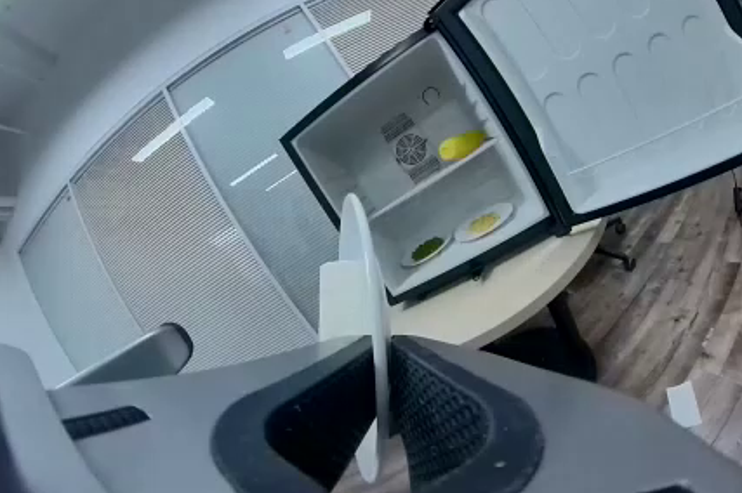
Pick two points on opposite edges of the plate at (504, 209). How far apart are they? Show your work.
Real span ≈ 14.5 cm
Edges: (456, 235), (512, 207)
Apparent span = sqrt((512 - 456)^2 + (235 - 207)^2) = 63 px
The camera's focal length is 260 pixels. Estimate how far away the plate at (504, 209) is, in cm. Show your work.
Distance = focal length * real span / apparent span = 260 * 14.5 / 63 = 59.8 cm
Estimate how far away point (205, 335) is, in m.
1.48
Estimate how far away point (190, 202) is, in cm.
145.7
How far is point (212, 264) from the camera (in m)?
1.48
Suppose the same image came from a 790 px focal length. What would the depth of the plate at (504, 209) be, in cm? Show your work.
Distance = focal length * real span / apparent span = 790 * 14.5 / 63 = 181.8 cm
